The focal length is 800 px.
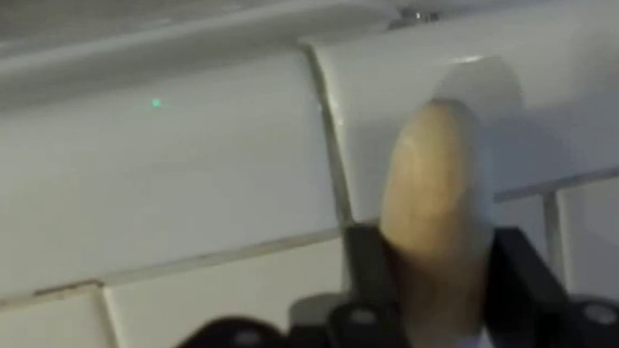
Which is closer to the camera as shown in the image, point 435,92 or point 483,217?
point 483,217

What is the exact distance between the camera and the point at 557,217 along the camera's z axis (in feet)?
0.655

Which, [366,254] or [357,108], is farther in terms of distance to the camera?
[357,108]

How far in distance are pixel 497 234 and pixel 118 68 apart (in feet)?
0.419

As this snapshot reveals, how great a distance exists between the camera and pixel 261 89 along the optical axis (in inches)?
7.24

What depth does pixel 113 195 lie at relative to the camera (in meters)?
0.184

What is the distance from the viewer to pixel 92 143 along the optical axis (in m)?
0.181

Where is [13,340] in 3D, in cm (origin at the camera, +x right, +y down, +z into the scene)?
(-7.1, 4.0, 19.1)

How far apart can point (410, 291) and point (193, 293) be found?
0.058 meters

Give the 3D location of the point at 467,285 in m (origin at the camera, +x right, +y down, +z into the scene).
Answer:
(0.032, 0.023, 0.163)

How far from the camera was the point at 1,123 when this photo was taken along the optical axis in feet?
0.596

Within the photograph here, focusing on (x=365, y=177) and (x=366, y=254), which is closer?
(x=366, y=254)

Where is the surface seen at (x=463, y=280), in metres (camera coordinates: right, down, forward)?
(0.031, 0.022, 0.162)

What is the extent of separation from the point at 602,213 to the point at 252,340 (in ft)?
0.385

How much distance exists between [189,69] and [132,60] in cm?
5.5

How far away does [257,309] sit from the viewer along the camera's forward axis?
19.7 cm

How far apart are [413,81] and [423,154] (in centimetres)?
3.0

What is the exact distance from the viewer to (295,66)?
18.7 centimetres

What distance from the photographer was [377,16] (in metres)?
0.237

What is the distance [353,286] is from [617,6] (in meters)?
0.100

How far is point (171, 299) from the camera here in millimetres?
193
